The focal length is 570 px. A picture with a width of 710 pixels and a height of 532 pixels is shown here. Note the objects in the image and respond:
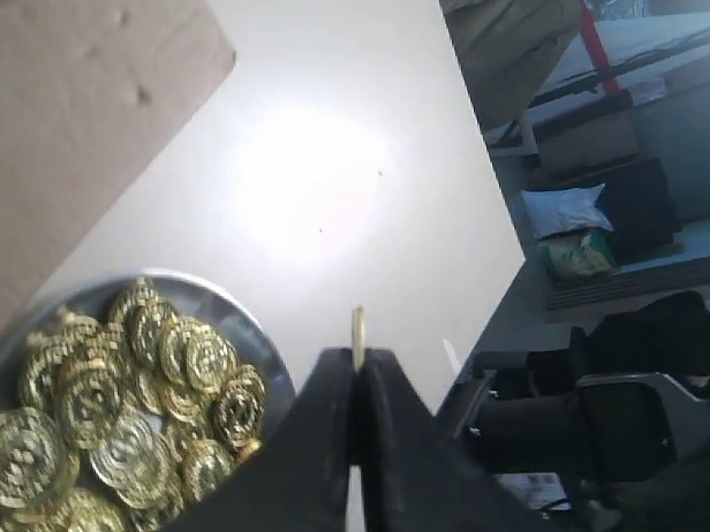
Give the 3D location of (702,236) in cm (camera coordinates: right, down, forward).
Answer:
(190.9, -16.4, 314.2)

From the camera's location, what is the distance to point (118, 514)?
10.42 inches

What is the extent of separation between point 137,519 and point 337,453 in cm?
23.6

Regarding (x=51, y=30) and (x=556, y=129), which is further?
(x=556, y=129)

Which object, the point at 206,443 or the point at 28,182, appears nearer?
the point at 28,182

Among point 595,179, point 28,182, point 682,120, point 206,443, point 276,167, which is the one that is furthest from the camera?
point 595,179

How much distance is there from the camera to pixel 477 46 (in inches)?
45.19

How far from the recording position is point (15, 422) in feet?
0.771

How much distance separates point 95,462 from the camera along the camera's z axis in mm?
262

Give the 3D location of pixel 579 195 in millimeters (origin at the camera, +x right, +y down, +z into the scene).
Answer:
(1334, -423, 3375)

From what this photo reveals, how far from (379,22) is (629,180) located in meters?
3.030

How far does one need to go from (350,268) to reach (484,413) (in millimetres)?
199

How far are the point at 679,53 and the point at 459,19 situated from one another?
1068 millimetres

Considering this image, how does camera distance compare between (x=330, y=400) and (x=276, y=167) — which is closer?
(x=330, y=400)

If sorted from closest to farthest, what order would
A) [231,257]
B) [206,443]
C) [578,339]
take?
1. [206,443]
2. [231,257]
3. [578,339]

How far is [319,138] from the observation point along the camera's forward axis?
1.591ft

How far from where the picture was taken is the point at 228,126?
0.390 meters

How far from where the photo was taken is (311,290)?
429 millimetres

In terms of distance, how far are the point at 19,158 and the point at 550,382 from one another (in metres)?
1.572

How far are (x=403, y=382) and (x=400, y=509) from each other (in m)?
0.036

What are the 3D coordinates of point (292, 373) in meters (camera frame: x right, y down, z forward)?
(-0.043, 0.073, 0.392)

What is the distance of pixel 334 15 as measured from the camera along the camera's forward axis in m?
0.555

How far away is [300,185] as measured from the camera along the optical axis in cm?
44.6
